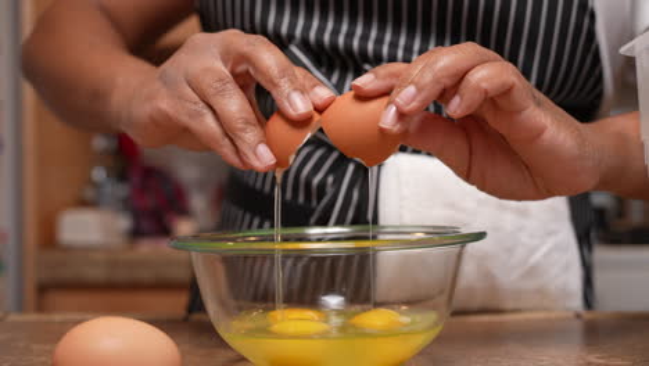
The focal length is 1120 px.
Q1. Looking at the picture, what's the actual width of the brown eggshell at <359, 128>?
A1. 4.3 cm

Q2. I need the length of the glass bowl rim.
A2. 16.8 cm

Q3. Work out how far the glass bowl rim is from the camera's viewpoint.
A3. 58.3 cm

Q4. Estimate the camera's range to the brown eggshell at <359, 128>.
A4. 61.2 cm

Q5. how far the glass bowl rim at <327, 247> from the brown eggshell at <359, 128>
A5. 7.2 cm

